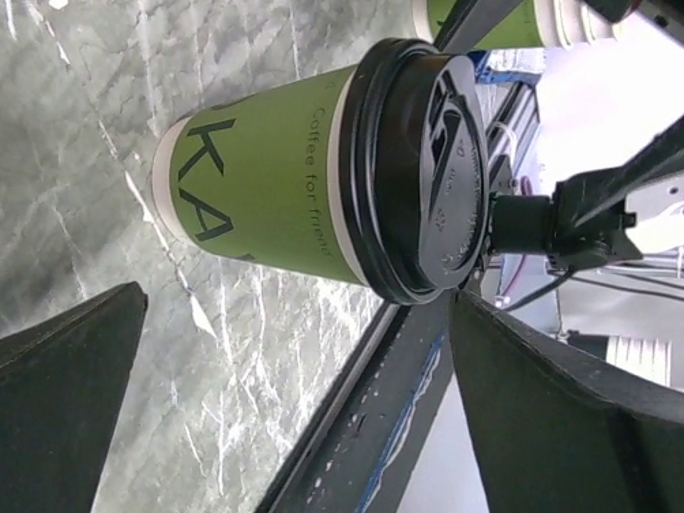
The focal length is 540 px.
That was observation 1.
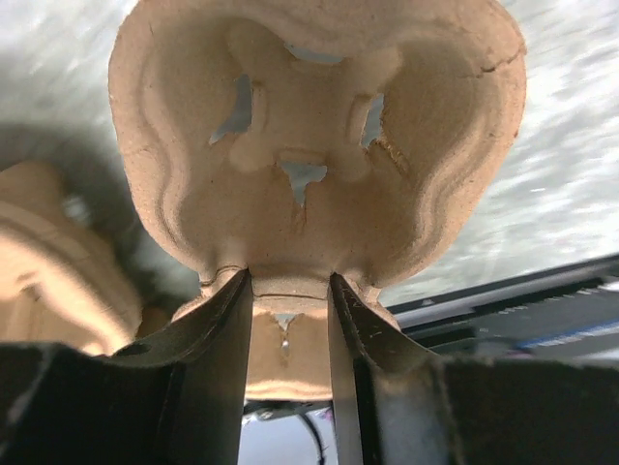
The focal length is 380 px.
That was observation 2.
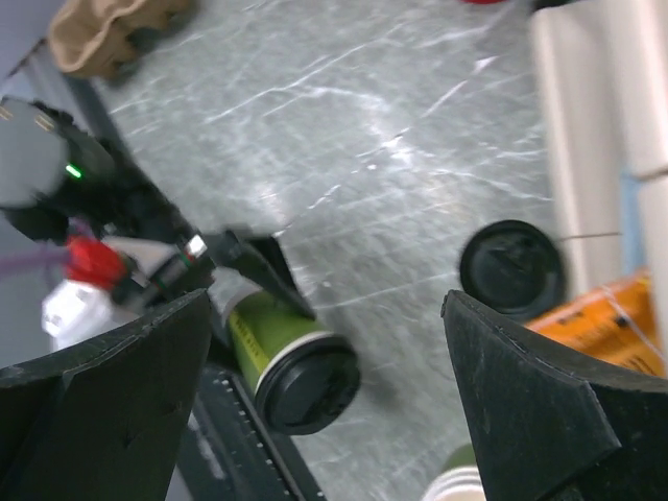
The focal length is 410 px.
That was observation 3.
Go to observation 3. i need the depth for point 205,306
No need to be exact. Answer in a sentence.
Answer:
Its depth is about 6 inches.
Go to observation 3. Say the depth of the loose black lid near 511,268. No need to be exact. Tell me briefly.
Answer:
Roughly 15 inches.
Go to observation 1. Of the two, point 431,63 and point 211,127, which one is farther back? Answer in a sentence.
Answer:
Point 211,127 is deeper.
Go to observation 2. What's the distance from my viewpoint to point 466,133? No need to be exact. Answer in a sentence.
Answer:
I'd estimate 4 inches.
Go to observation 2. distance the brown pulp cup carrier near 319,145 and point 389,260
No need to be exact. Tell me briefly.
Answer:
About 2 inches, straight-line.
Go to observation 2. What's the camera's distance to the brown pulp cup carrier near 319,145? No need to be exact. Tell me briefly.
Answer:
Around 6 inches.
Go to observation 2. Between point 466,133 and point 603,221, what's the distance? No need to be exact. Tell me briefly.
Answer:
About 8 inches apart.
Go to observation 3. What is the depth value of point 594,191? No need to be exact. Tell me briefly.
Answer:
14 inches.
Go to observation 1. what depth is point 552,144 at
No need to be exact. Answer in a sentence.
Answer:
I'd estimate 32 inches.
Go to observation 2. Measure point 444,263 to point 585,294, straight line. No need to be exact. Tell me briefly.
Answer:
6 inches
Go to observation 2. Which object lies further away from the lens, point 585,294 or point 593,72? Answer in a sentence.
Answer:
Point 585,294, it's more distant.
